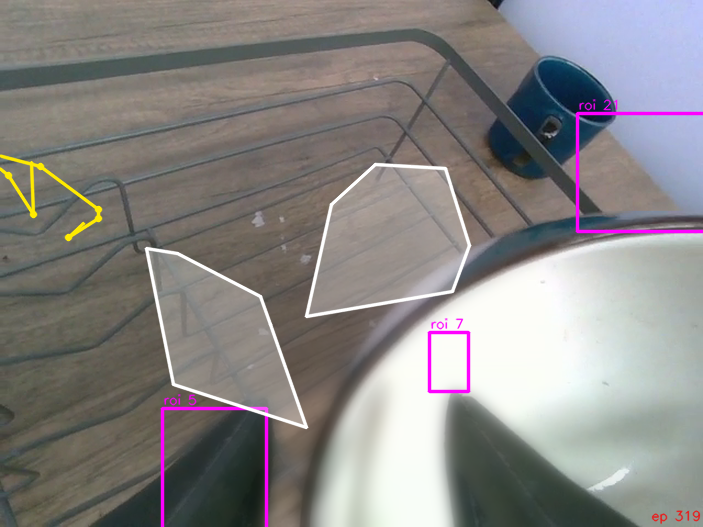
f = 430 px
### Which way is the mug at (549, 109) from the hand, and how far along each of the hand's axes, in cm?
right by 17.1 centimetres, up by 3.9 centimetres and forward by 33.0 centimetres

